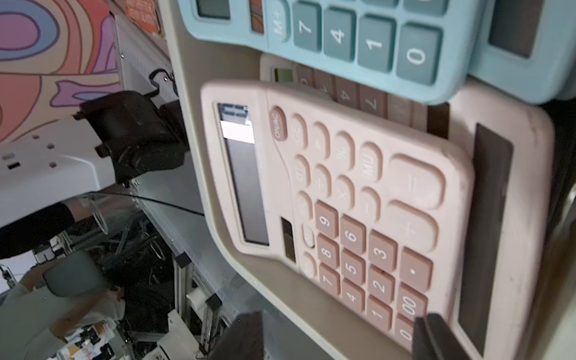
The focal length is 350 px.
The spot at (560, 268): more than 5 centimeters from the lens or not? yes
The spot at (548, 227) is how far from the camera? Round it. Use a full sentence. The spot at (548, 227) sits 11 centimeters from the camera.
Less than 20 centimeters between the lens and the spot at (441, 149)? yes
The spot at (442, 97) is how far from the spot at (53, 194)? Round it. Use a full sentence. In the real scene, the spot at (53, 194) and the spot at (442, 97) are separated by 39 centimeters, point to point.
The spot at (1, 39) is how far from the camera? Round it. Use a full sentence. Looking through the camera, the spot at (1, 39) is about 57 centimeters away.
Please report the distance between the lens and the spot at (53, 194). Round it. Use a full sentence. Looking through the camera, the spot at (53, 194) is about 38 centimeters away.
